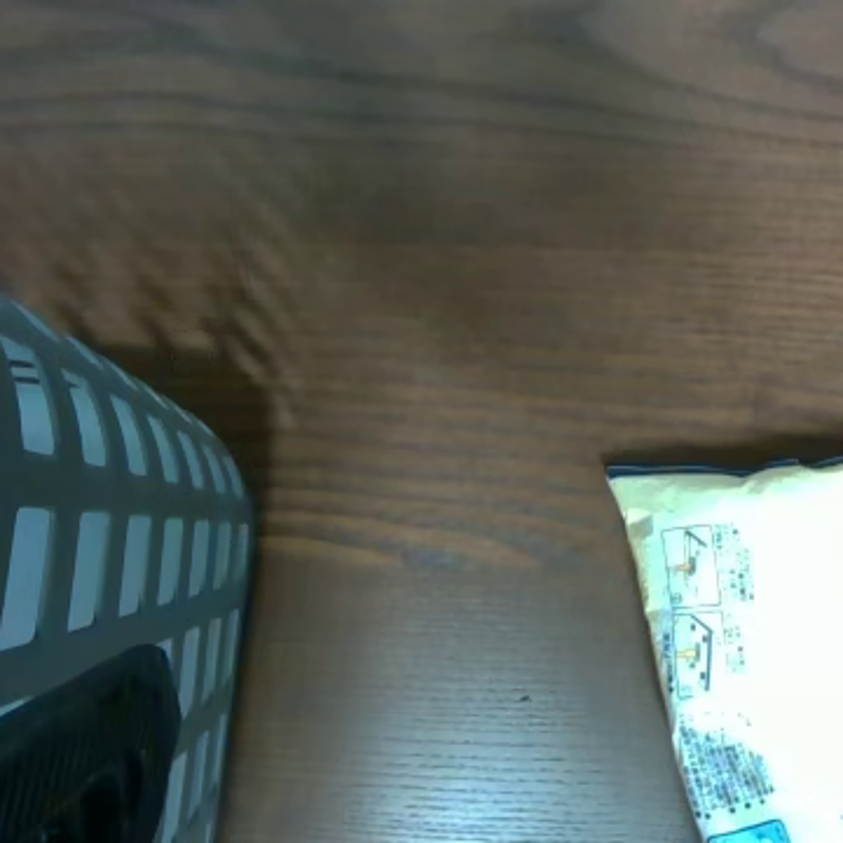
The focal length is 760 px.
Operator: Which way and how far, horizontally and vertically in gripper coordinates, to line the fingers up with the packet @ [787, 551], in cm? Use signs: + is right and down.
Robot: [9.6, 9.8]
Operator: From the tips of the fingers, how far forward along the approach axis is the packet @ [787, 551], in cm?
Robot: 16.6
